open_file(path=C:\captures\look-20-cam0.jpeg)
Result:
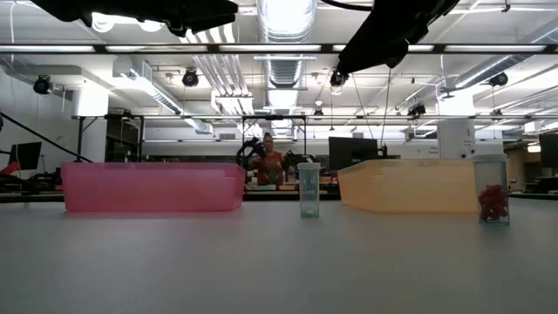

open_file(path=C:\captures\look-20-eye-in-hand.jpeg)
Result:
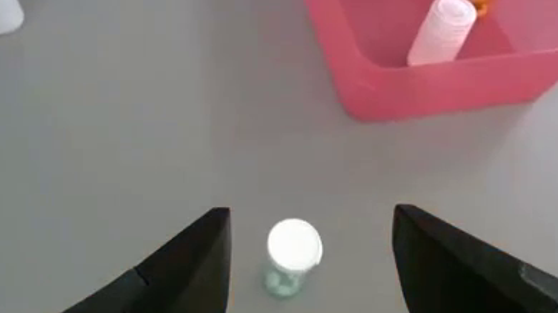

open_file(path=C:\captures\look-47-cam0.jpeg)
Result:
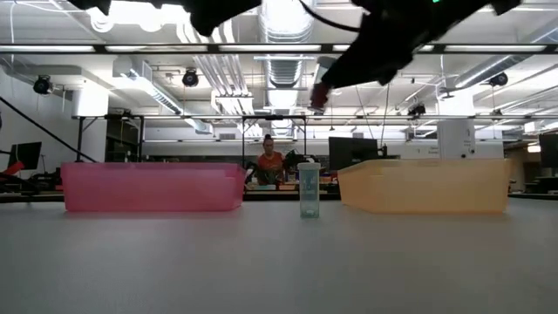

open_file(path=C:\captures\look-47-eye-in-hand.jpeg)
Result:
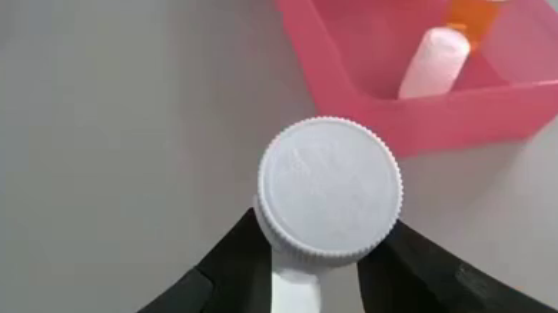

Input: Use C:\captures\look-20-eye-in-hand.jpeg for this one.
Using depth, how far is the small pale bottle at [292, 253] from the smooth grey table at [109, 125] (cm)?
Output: 17.3 cm
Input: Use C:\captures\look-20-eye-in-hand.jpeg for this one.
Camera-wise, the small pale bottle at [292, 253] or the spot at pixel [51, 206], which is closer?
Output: the small pale bottle at [292, 253]
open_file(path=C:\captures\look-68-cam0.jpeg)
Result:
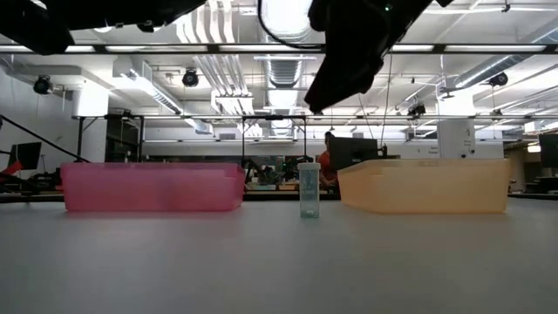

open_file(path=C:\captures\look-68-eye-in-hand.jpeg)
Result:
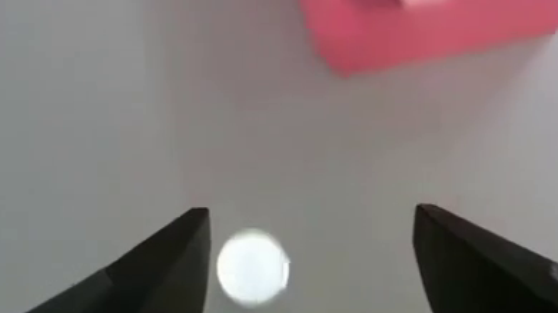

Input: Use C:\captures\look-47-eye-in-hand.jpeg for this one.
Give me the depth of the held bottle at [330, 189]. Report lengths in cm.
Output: 7.9 cm
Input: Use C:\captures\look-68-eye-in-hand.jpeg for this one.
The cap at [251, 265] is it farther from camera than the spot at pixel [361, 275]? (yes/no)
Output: no
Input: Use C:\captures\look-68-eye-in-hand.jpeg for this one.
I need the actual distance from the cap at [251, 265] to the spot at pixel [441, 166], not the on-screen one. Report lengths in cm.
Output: 13.6 cm
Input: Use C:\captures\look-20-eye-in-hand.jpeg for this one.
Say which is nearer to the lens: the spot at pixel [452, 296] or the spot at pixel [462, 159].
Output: the spot at pixel [452, 296]
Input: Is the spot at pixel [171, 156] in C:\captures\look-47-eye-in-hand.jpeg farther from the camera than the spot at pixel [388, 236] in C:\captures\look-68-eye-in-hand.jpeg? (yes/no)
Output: yes
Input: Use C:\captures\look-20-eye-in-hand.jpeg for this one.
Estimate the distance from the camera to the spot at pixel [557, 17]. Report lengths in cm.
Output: 34.9 cm
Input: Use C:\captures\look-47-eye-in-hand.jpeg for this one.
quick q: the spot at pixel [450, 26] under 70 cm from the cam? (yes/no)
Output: yes
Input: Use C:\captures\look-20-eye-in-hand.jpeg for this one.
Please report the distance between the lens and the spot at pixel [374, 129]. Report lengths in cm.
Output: 33.6 cm
